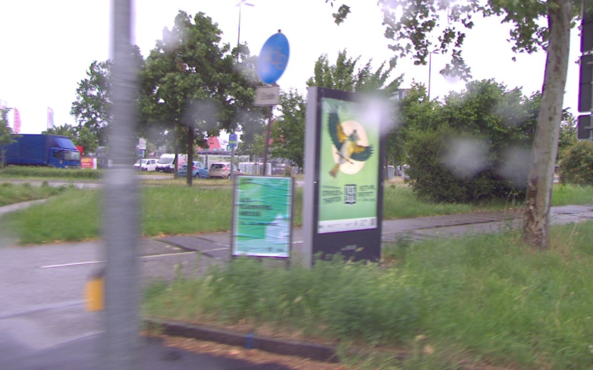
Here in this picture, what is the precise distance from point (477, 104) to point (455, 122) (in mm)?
1087

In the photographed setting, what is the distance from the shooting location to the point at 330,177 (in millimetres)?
6501

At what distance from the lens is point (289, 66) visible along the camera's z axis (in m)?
5.40

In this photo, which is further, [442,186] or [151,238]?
[442,186]

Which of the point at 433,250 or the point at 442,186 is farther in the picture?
the point at 442,186

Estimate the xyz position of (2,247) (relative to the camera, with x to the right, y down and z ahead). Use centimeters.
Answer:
(-459, 94, 767)

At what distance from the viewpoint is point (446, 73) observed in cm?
1119

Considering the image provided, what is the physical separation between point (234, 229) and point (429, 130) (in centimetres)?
1560

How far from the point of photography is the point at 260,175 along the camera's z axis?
17.7 ft

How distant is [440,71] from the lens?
1104cm

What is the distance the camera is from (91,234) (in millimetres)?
8837

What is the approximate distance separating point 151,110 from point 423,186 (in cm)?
1074

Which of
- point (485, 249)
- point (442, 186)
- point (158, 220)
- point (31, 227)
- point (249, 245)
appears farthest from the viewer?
point (442, 186)

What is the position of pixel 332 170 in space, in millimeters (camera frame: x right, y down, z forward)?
(481, -189, 6497)

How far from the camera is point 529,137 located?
1989 cm

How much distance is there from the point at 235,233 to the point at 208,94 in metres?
13.6

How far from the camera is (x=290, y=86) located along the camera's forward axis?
1553 centimetres

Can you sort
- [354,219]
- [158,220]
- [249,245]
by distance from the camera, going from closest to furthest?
1. [249,245]
2. [354,219]
3. [158,220]

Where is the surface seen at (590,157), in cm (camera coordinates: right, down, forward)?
(1748, -155, 2927)

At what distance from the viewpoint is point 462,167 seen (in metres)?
18.0

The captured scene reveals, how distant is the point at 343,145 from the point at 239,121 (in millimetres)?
14278

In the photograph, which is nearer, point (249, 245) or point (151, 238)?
point (249, 245)

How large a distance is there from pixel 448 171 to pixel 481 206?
1.83 meters
